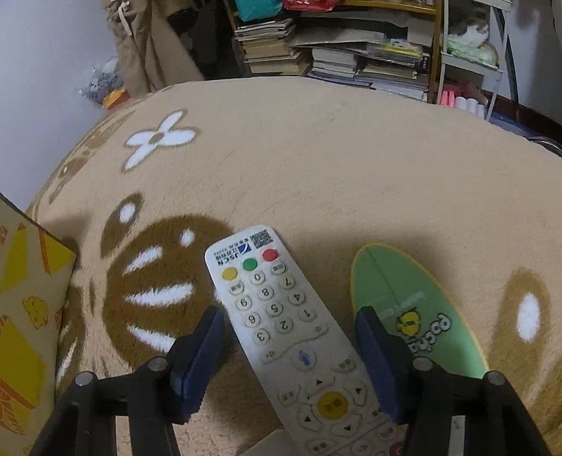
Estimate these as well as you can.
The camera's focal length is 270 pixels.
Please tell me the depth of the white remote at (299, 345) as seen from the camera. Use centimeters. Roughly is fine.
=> around 11 centimeters
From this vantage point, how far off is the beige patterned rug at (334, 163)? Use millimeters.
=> around 185 millimeters
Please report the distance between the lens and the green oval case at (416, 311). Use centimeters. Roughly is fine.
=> around 11 centimeters
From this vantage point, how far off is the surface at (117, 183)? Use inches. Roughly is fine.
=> around 9 inches
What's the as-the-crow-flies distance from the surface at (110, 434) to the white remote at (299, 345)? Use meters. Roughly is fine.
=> around 0.09 meters
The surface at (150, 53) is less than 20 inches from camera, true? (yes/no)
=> no
